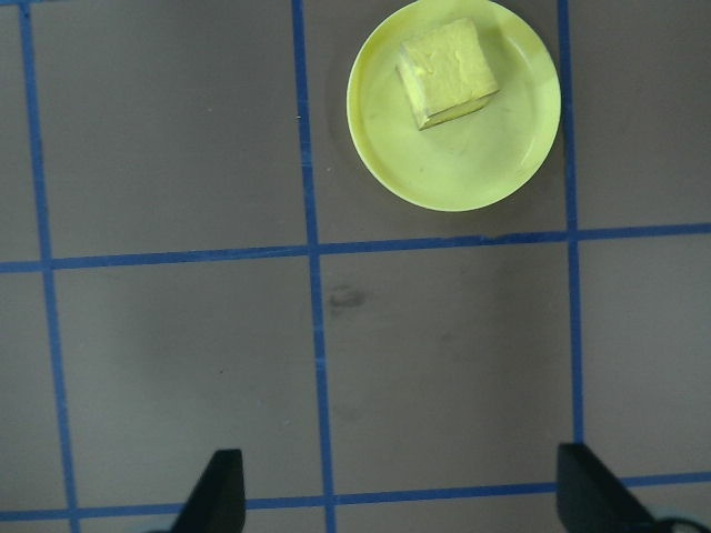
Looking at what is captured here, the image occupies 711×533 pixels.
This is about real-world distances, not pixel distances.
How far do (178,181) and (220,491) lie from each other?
15.22 inches

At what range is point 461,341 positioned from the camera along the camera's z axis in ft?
1.557

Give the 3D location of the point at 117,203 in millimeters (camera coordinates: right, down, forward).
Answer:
(-219, -56, 464)

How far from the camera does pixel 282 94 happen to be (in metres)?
0.457

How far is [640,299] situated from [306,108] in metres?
0.351

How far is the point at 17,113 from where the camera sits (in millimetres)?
457

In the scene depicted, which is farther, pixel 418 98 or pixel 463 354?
pixel 463 354

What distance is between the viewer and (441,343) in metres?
0.475

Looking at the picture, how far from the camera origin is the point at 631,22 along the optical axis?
454 millimetres

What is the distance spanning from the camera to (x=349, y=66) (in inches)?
17.92

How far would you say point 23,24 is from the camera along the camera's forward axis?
451 mm

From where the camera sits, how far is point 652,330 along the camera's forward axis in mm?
475

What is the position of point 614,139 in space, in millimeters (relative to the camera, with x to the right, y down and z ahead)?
(229, -114, 461)

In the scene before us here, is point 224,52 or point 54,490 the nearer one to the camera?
point 224,52

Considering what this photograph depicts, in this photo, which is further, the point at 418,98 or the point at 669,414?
the point at 669,414

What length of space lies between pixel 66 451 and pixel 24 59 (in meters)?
0.360

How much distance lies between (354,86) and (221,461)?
1.231 feet

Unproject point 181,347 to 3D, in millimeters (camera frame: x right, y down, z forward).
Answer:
(-165, 75, 475)

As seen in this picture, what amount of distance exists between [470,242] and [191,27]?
0.313 metres

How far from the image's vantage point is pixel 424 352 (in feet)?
1.560

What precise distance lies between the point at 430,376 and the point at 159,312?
257 millimetres
